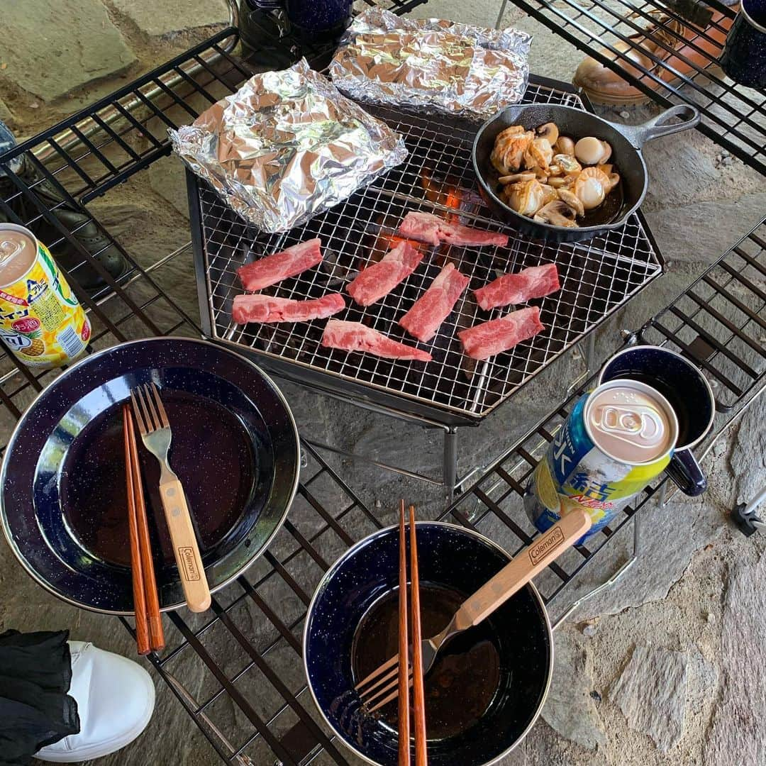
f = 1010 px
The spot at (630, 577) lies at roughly 1.019 m from the camera.
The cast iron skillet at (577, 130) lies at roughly 0.932 m from the camera.
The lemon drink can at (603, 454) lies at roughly 0.655 m from the camera.
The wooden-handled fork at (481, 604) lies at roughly 0.674 m from the camera.
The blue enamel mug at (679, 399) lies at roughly 0.772 m from the camera.
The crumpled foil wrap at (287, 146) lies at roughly 0.920 m from the camera.
